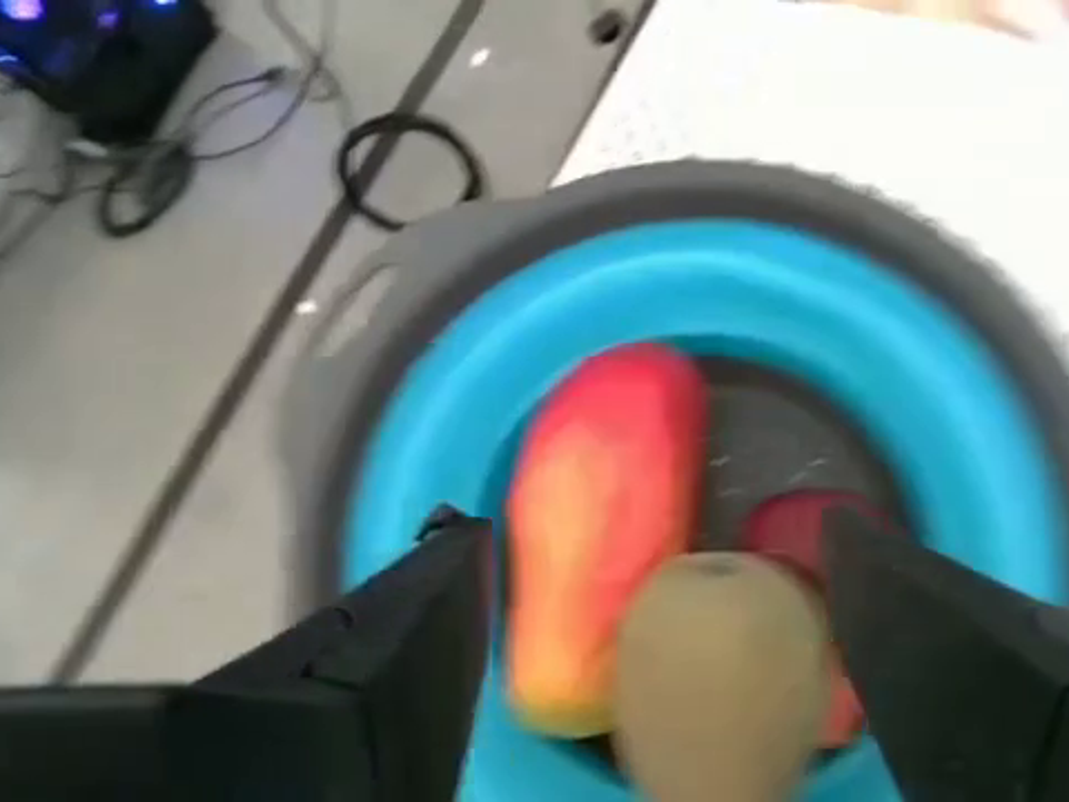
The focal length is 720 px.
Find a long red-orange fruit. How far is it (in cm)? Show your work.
Pixel: (604, 502)
Opposite edges: (546, 731), (643, 344)
Size in the image = sqrt((643 - 546)**2 + (731 - 344)**2) = 399 px
True size ~ 11.5 cm
Depth = focal length * true size / size in the image = 720 * 11.5 / 399 = 20.8 cm
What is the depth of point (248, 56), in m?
2.016
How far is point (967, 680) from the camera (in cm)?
7.0
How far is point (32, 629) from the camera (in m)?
1.639
